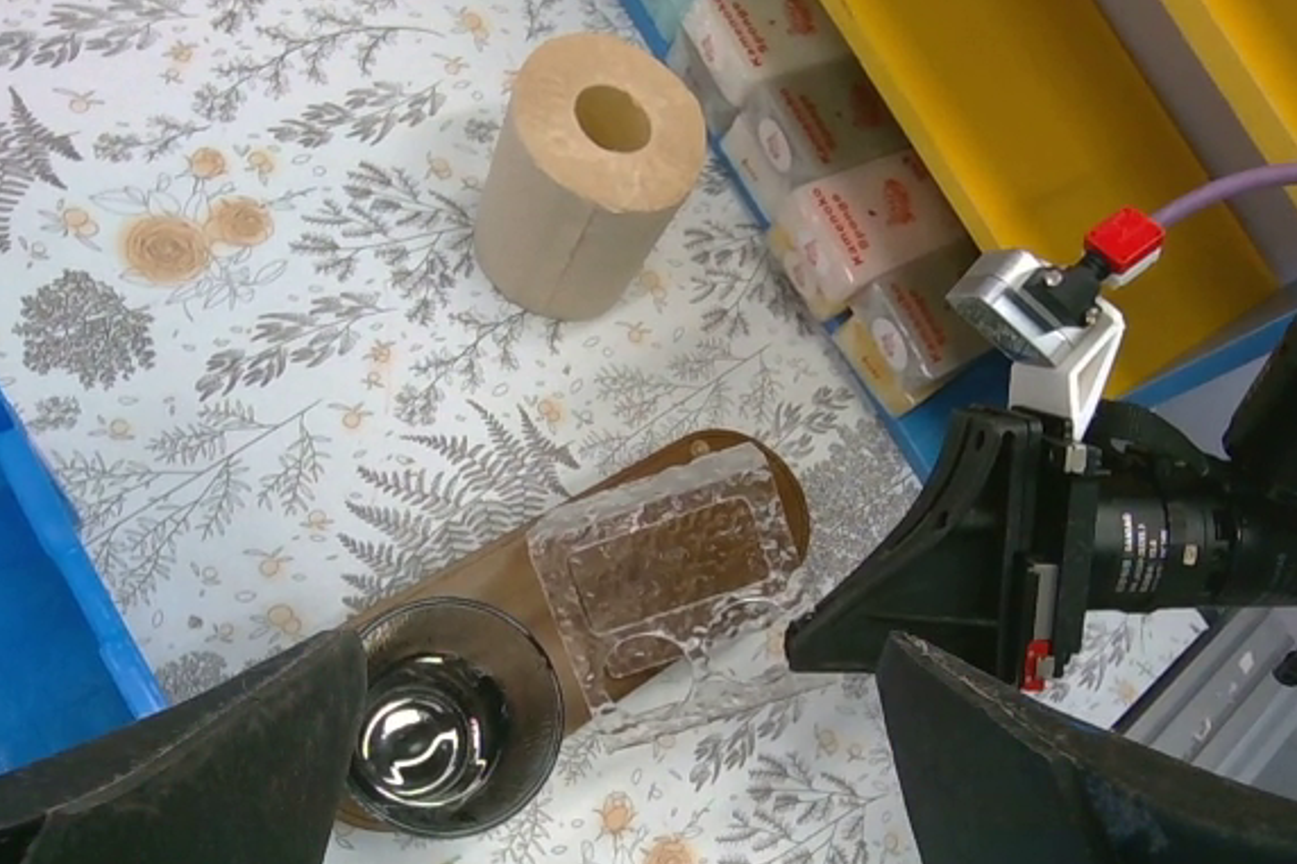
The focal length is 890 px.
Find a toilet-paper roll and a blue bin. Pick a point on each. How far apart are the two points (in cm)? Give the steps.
Toilet-paper roll: pixel (599, 144), depth ~ 46.9 cm
Blue bin: pixel (37, 670), depth ~ 38.0 cm
Gap in the image plane ~ 35.8 cm
Depth gap = 46.9 - 38.0 = 8.9 cm
Straight-line distance = sqrt(gap in the image plane**2 + depth gap**2) = sqrt(35.8**2 + 8.9**2) = 36.9 cm
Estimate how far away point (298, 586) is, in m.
0.43
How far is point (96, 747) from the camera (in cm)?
9.4
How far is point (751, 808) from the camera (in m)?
0.48
